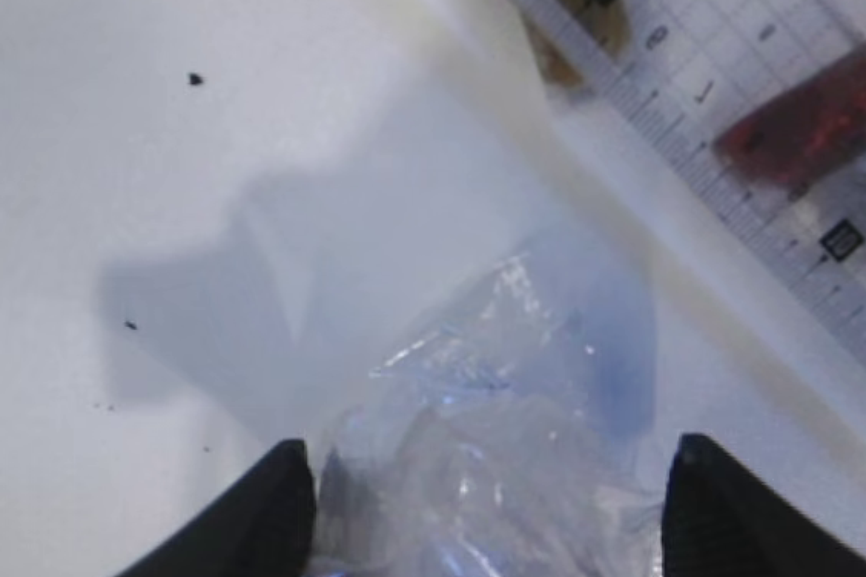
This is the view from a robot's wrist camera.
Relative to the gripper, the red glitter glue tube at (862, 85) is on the right.
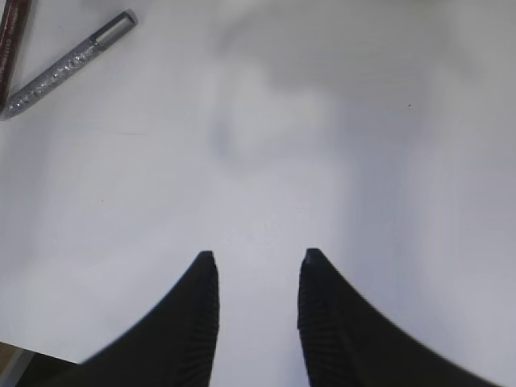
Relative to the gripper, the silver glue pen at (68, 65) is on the left.
